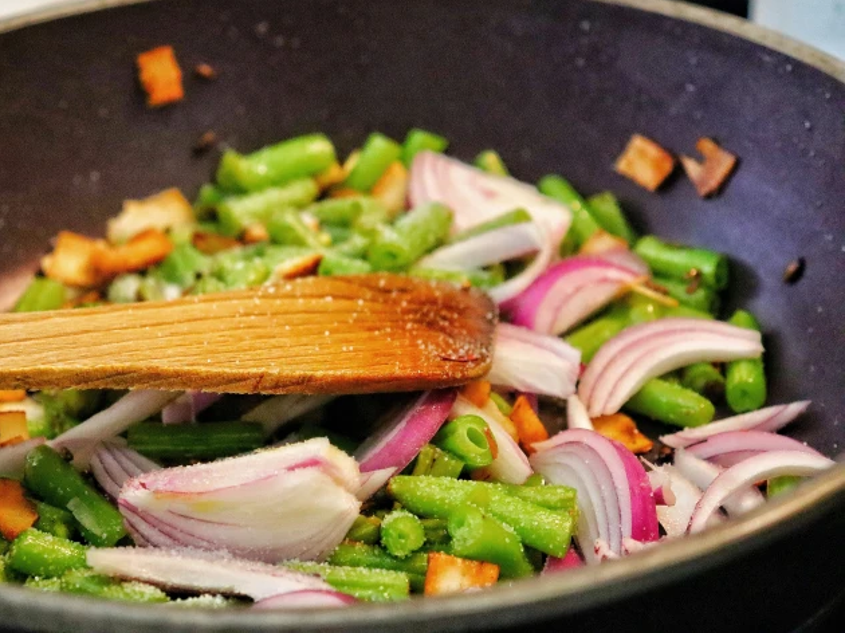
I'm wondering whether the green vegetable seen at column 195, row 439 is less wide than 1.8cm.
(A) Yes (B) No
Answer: (A) Yes
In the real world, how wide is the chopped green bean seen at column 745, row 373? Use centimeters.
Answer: 0.9cm
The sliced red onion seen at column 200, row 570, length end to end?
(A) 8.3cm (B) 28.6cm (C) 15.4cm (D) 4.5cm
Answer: (D) 4.5cm
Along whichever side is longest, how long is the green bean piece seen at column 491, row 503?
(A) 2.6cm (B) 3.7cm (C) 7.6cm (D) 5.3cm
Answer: (B) 3.7cm
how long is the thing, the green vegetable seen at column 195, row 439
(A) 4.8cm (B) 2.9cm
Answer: (B) 2.9cm
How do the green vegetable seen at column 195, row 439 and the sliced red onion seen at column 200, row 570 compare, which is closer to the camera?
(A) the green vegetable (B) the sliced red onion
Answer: (B) the sliced red onion
